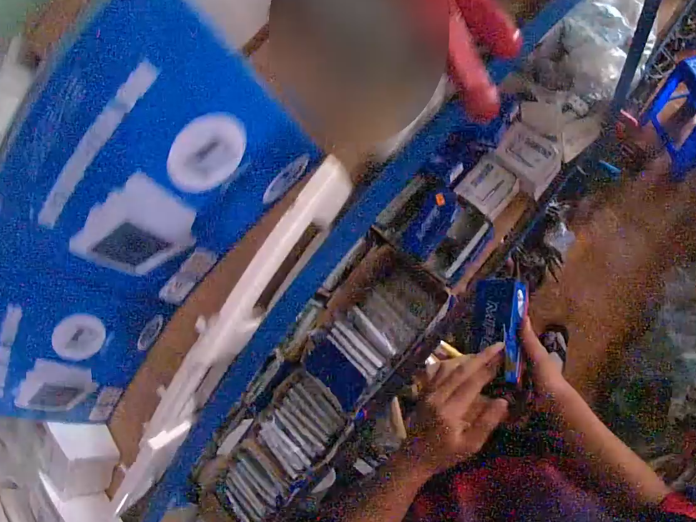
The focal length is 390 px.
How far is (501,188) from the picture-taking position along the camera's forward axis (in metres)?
0.668

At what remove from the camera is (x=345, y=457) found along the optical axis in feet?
2.196

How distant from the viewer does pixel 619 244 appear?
3.700 ft

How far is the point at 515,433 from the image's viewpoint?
1.253ft

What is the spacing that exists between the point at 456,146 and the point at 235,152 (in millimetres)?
563

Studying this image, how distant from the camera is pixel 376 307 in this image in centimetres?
71.7

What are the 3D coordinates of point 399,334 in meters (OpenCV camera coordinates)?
(0.089, 0.132, 0.681)

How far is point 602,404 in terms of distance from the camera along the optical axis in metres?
0.998

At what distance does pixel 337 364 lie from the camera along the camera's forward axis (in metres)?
0.702

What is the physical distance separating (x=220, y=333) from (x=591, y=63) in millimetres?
816

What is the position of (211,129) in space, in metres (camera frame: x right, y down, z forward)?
(-0.073, -0.063, 0.180)

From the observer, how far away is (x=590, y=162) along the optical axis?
46.12 inches

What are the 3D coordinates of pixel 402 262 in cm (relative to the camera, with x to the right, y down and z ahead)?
(9.9, 0.3, 69.4)

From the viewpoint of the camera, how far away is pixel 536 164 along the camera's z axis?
651 mm
